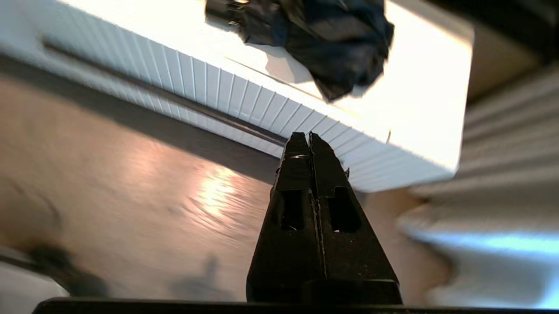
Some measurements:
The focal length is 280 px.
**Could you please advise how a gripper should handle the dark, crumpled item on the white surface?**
Close the fingers gently around a thick, bunched part so that loose folds don't slip or snag.

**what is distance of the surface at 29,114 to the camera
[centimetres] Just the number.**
71.5

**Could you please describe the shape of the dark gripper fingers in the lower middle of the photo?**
Long and tapering to narrow tips

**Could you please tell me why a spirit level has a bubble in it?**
The bubble settles between the marks when the surface is level, so it shows whether something is tilted.

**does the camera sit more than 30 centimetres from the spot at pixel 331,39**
yes

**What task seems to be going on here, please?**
Possibly reaching for an item on a white surface

